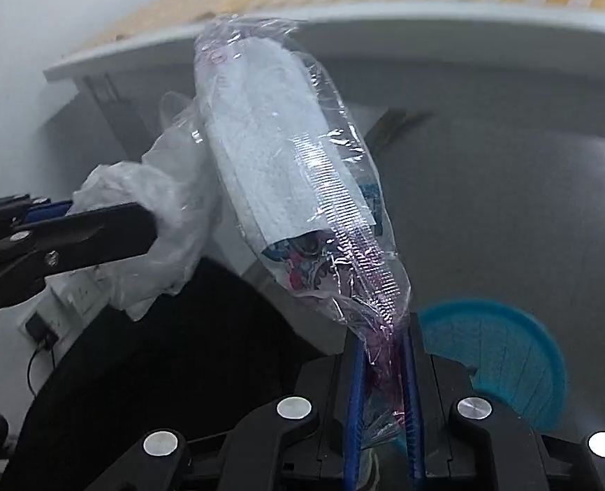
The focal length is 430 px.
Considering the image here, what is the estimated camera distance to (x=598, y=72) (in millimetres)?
143

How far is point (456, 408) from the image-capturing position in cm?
7.5

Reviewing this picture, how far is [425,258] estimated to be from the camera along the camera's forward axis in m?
1.08

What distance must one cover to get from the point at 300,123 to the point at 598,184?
129.0 cm

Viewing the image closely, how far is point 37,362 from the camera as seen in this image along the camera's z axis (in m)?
0.62

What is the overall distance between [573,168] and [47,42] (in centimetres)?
139.7

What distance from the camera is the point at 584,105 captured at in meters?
0.16

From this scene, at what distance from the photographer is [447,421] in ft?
0.25

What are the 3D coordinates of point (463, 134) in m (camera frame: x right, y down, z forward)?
(0.562, -0.396, 1.411)

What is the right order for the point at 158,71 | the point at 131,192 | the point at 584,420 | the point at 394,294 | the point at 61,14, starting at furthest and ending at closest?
the point at 584,420 > the point at 61,14 > the point at 158,71 > the point at 131,192 > the point at 394,294

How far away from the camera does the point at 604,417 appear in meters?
0.64

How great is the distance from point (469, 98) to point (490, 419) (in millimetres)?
173

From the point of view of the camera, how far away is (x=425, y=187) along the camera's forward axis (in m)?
1.27

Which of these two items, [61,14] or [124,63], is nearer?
[124,63]

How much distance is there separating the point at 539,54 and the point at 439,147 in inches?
51.64

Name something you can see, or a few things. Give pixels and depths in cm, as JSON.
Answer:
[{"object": "long cellophane wrapper", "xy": [292, 172], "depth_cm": 11.7}, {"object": "blue basket", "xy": [495, 361], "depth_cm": 67.9}]

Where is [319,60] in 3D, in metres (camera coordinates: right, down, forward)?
(0.007, -0.108, 0.236)

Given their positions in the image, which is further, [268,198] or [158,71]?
[158,71]
